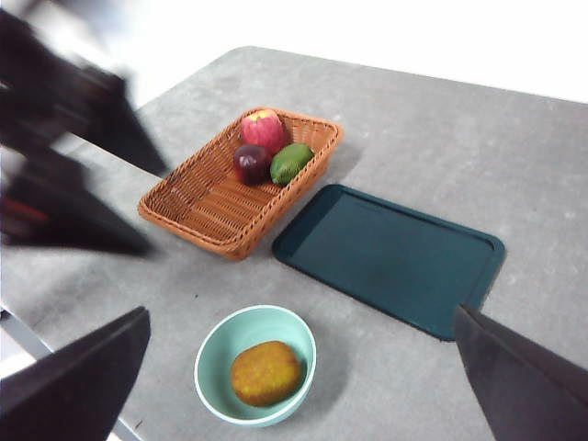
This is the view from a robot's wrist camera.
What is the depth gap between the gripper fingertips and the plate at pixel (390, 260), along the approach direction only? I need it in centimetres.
around 36.7 centimetres
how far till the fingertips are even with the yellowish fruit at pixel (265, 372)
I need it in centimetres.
around 22.1 centimetres
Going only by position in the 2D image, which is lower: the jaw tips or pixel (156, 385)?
pixel (156, 385)
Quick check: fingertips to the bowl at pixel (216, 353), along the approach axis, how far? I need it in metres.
around 0.252 metres
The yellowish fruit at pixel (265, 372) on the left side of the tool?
yep
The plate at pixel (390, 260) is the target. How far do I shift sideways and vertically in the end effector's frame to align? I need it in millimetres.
113 millimetres to the right, then 167 millimetres down
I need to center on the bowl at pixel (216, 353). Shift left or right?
left
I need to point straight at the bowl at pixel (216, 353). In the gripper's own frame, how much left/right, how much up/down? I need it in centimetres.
9.0 centimetres to the left, then 21.7 centimetres down
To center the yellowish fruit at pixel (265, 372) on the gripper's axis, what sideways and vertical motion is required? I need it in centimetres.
3.6 centimetres to the left, then 21.5 centimetres down
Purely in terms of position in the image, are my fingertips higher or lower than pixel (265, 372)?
higher
